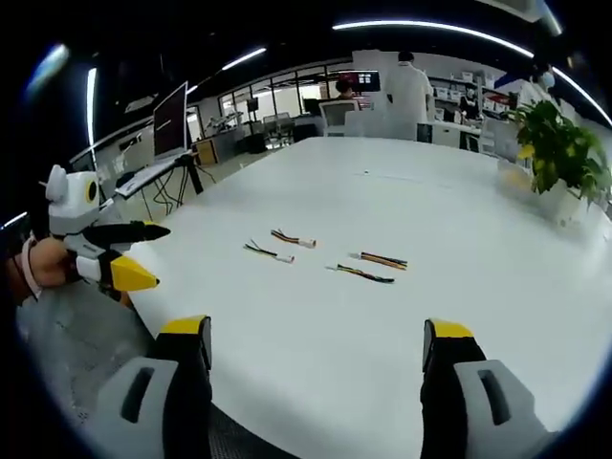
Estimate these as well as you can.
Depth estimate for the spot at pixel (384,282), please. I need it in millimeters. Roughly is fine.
236 mm.

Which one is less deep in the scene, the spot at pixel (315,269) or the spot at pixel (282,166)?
The spot at pixel (315,269).

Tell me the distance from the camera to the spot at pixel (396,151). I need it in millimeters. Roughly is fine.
727 mm.

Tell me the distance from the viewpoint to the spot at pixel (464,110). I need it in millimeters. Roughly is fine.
2630 mm.

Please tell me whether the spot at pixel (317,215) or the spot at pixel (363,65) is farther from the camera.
The spot at pixel (363,65).

